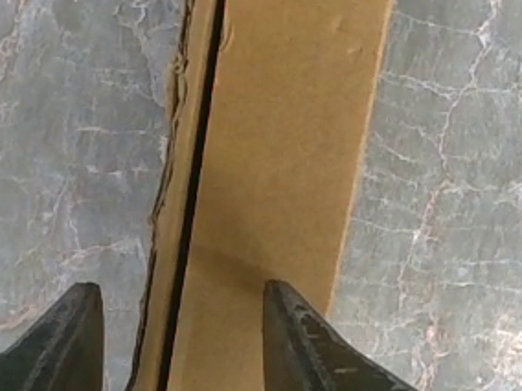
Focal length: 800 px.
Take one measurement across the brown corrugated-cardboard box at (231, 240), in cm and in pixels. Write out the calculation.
Physical size ≈ 3.5 cm
Opposite edges: (156, 226), (336, 261)
Size in the image = √((336 - 156)² + (261 - 226)²) = 183 px
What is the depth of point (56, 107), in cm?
29.5
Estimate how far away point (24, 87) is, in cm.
29.7
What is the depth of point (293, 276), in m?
0.152
